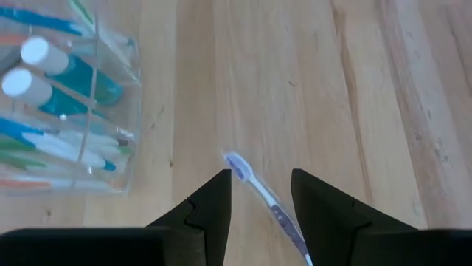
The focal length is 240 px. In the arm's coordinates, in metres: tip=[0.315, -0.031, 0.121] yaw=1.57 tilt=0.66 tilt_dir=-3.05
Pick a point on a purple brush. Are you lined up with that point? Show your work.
Purple brush: at (259, 193)
Going straight down, the gripper lands at: (258, 195)
Offset right in the image ~ 0.001 m
Offset up in the image ~ 0.002 m
Image right, in the arm's axes = (cos(yaw), sin(yaw)) = (cos(1.57), sin(1.57)) = (0.001, 1.000)
Image up, in the arm's axes = (-sin(yaw), cos(yaw)) = (-1.000, 0.001)
Move = offset right * image right + offset up * image up = 0.001 * (0.001, 1.000) + 0.002 * (-1.000, 0.001) = (-0.002, 0.001) m
Target = tip + move = (0.315, -0.031) + (-0.002, 0.001) = (0.313, -0.030) m
Length of the move = sqrt((-0.002)**2 + 0.001**2) = 0.002 m
Lined up (within 0.02 m)? 0.002 < 0.02, so yes
